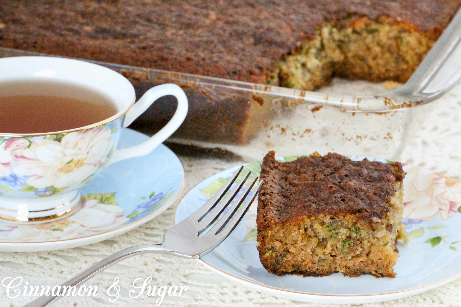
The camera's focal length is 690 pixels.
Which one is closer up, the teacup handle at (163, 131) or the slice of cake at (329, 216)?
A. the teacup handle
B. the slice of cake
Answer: B
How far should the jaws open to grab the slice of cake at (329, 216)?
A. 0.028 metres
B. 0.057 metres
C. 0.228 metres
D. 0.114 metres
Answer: B
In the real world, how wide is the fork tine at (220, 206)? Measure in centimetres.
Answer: 0.3 centimetres
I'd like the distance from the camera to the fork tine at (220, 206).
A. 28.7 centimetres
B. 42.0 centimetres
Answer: A
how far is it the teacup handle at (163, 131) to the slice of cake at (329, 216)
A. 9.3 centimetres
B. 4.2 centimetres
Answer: A
